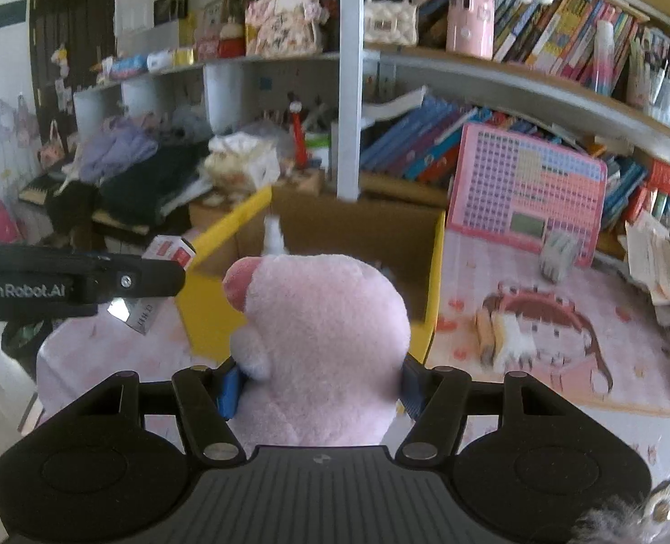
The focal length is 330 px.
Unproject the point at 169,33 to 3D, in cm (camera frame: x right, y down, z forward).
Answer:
(-57.2, -84.9, 87.2)

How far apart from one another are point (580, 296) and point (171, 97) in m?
1.361

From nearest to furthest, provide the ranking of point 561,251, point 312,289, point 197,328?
point 312,289
point 197,328
point 561,251

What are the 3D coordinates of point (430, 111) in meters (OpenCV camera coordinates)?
(0.198, -0.330, 0.623)

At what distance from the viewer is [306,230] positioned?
18.51 inches

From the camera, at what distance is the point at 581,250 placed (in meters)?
0.530

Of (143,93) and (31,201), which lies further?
(143,93)

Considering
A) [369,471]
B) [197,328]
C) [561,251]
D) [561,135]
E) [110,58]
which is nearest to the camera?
[369,471]

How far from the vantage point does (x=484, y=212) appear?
58.8cm

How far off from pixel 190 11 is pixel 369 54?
0.796 m

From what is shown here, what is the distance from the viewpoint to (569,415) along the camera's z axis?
2.42 inches

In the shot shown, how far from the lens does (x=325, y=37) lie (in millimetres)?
582

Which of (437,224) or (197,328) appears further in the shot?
(437,224)

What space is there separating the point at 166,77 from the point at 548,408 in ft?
4.428

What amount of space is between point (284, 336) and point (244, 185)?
53.2cm

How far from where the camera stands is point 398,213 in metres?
0.414

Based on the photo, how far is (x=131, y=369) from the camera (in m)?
0.320

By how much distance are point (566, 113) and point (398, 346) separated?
33.02 inches

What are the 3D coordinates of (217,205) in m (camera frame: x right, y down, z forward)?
(-0.204, -0.117, 0.561)

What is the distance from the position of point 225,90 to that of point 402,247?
2.364ft

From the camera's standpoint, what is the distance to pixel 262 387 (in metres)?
0.107

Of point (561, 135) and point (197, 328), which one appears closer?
point (197, 328)

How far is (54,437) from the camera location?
0.147 feet
